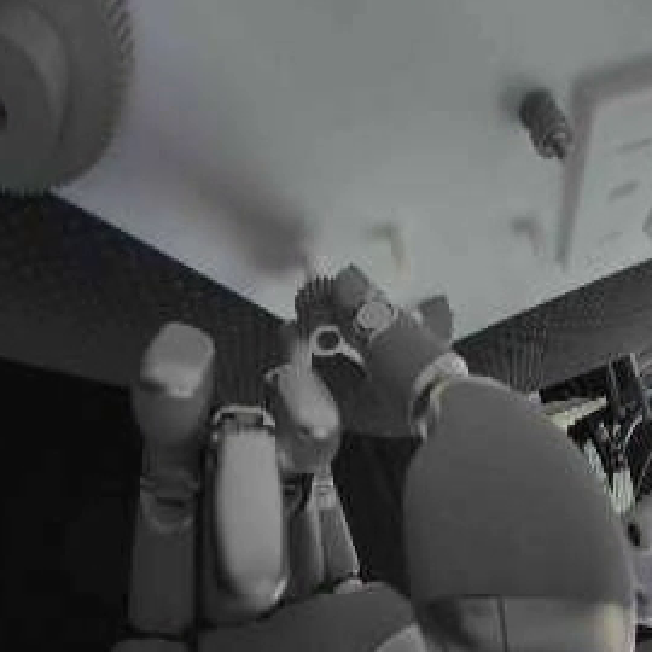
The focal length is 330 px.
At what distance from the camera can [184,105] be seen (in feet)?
0.272

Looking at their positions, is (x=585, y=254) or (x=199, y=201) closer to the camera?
(x=199, y=201)

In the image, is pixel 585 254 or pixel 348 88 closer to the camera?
pixel 348 88

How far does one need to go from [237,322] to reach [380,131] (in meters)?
0.119

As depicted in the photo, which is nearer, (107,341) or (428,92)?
(428,92)

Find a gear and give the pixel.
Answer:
[22,51]

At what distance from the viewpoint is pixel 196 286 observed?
0.153 metres

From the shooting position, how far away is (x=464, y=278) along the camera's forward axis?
0.184 meters

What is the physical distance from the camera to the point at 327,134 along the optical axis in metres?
0.100

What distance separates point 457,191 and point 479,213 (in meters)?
0.020

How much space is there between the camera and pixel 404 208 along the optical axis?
0.435 ft

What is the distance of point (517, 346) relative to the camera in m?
0.308

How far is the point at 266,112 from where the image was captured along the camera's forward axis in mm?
91

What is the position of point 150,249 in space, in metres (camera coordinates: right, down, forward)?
(-0.073, -0.028, 0.128)

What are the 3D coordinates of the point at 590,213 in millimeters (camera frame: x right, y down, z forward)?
(130, -52, 129)

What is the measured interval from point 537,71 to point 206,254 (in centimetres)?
13.4

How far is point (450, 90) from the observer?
0.296 feet

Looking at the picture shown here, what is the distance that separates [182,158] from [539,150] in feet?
0.377
